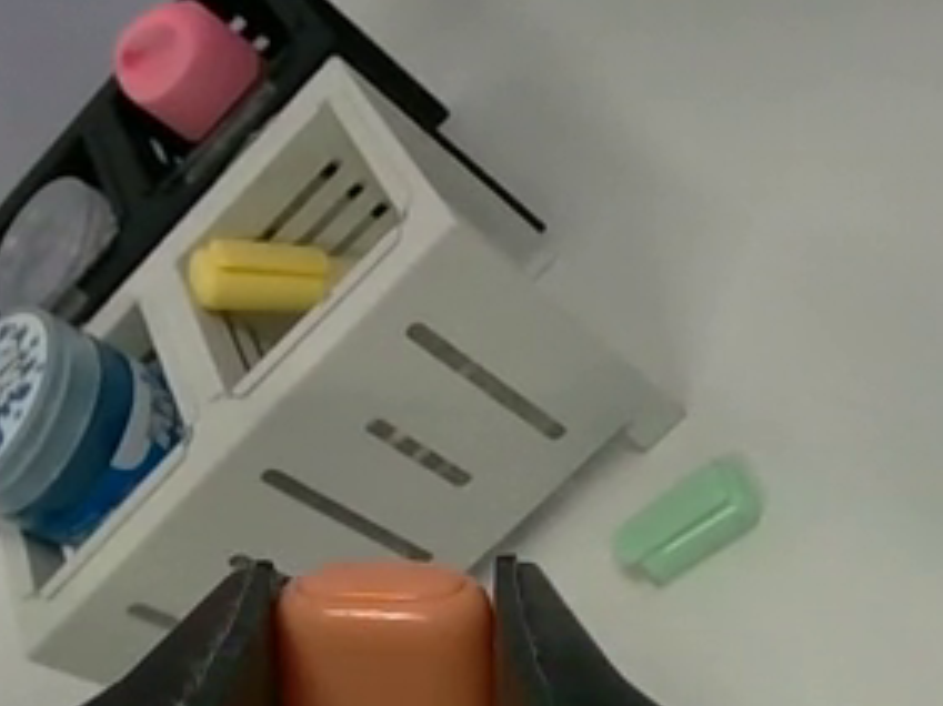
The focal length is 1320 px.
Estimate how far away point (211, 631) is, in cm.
12.1
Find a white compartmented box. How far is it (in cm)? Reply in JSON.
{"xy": [404, 417], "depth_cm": 39.3}
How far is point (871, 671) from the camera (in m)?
0.367
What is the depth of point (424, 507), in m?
0.423
